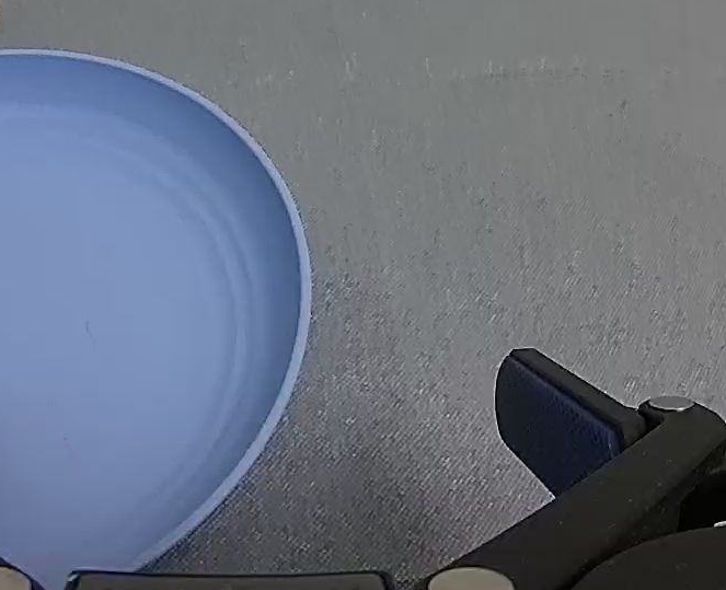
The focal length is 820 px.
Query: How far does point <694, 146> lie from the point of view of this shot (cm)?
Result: ~30.1 centimetres.
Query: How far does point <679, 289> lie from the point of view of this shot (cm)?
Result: ~25.9 centimetres.
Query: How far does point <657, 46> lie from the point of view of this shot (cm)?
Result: ~34.0 centimetres.
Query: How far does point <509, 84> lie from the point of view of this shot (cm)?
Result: ~31.4 centimetres.
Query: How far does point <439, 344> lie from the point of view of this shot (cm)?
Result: ~23.9 centimetres.
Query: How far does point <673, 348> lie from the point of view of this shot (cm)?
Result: ~24.4 centimetres.
